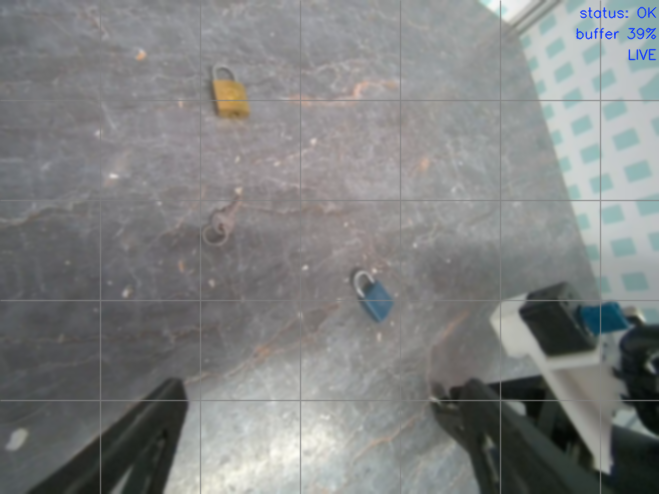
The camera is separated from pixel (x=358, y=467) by 212 millimetres.
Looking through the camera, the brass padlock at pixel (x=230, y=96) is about 209 millimetres away.
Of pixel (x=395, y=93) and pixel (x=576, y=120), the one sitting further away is pixel (x=576, y=120).
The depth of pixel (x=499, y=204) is 407 millimetres.
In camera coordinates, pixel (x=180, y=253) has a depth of 178 millimetres.
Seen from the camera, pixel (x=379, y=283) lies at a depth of 248 millimetres.
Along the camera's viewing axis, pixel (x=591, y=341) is 161 millimetres out.
